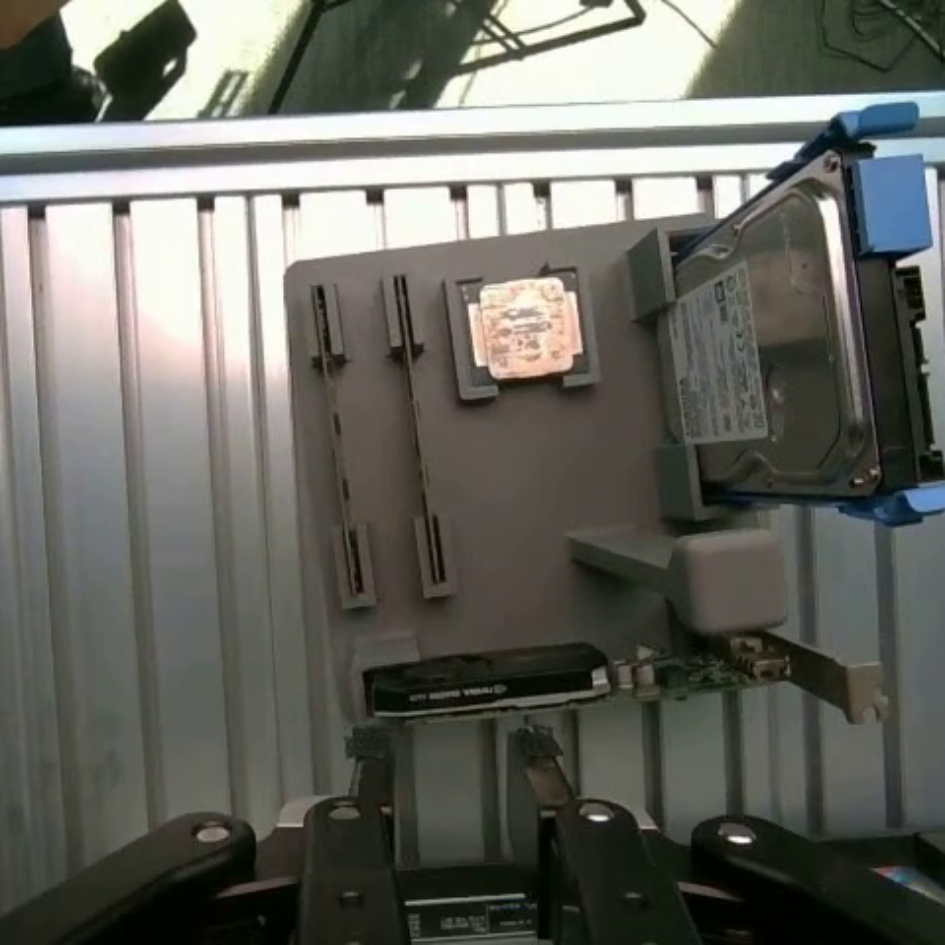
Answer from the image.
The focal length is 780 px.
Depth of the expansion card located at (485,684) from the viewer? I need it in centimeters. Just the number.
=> 28.8
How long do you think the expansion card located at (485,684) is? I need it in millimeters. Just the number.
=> 158
